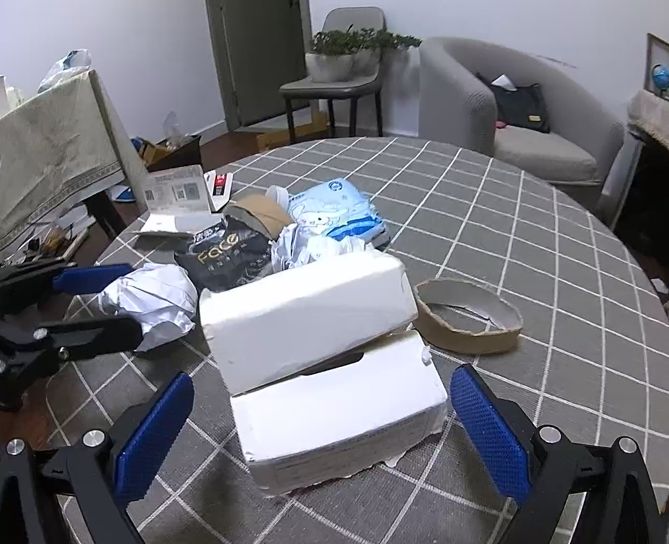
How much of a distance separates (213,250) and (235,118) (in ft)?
8.100

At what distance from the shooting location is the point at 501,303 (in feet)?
0.514

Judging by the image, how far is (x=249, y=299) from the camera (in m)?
0.105

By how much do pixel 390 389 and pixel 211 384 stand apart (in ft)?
0.304

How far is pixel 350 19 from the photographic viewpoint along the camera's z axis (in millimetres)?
1249

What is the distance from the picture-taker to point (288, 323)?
10.3 cm

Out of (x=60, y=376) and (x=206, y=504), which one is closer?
(x=206, y=504)

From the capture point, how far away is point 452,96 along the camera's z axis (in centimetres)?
75.3

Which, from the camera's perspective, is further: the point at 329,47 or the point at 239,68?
the point at 239,68

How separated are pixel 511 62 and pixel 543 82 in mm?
165

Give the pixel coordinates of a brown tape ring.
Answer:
[468, 316]

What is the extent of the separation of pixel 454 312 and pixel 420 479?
0.315ft

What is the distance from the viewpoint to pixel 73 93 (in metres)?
0.428

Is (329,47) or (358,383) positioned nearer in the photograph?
(358,383)

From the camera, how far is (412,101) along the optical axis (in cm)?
146.5

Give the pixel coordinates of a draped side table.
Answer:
(45,154)

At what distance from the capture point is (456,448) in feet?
0.381

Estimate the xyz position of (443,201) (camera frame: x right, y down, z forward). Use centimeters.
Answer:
(9.5, -6.1, 26.4)

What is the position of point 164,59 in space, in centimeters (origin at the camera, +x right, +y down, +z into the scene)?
(-108.8, -139.3, 153.2)

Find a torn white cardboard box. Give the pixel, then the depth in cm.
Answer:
(321, 358), 10.6 cm
